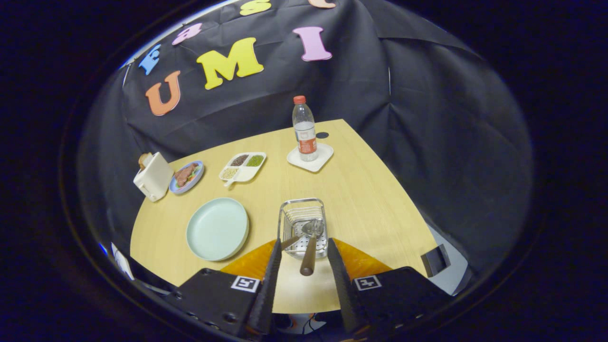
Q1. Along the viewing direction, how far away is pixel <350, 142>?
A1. 21.6 inches

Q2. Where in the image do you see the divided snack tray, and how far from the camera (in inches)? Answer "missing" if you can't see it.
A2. <242, 166>, 20.4 inches

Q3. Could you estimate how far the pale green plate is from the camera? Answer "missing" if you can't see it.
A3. 12.7 inches

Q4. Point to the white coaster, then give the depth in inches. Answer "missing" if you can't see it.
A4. <323, 159>, 19.0 inches

